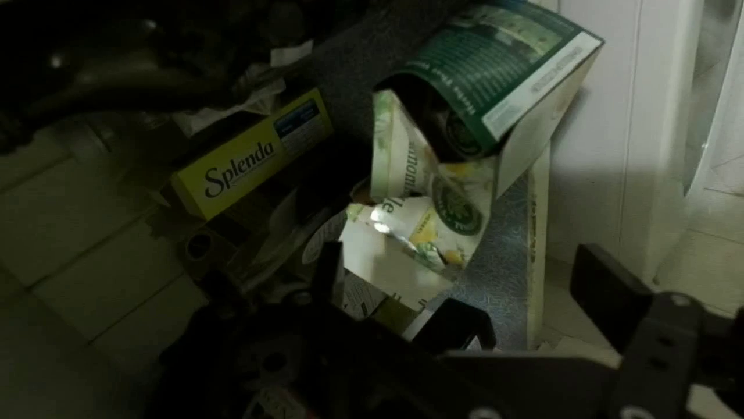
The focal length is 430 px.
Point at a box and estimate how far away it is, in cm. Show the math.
Position in the image: (225, 173)
Endpoints: (181, 202), (327, 114)
Apparent span = √((327 - 181)² + (202 - 114)²) = 170 px
True span ≈ 15.0 cm
Distance from the camera = focal length · true span / apparent span = 430 · 15.0 / 170 = 37.9 cm
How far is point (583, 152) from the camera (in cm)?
36.1
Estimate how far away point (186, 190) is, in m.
0.329
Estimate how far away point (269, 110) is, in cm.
33.8
